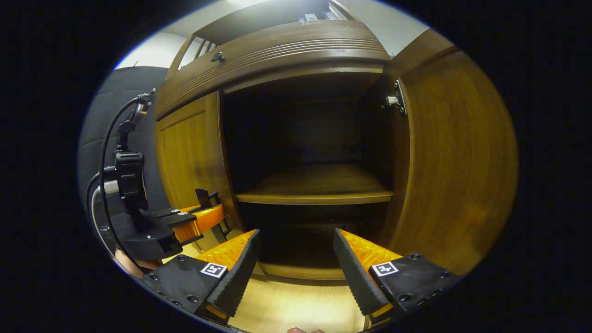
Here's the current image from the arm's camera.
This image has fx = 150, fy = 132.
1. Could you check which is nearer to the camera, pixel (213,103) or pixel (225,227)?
pixel (213,103)
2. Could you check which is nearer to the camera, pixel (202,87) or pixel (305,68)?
pixel (305,68)
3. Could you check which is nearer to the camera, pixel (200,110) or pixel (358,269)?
pixel (358,269)
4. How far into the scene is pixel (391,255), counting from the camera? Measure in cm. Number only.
8
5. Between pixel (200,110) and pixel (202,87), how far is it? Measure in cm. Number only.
5
